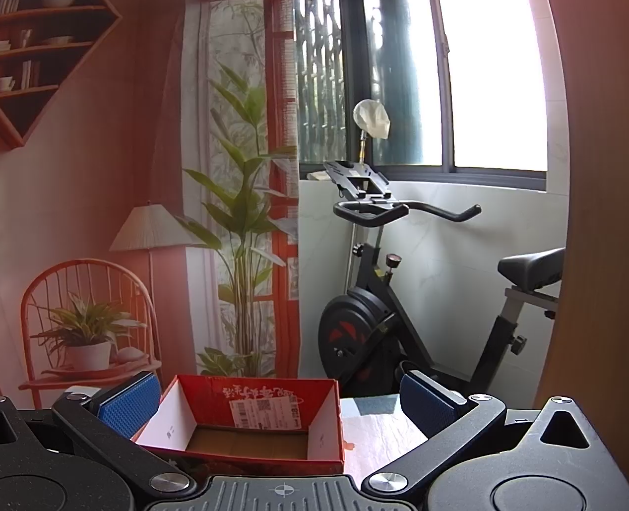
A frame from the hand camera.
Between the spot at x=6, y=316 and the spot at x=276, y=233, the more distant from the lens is the spot at x=276, y=233.
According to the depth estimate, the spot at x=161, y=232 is 39.5 in from the camera.
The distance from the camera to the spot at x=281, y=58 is 44.3 in.
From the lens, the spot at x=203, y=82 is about 39.3 in away.
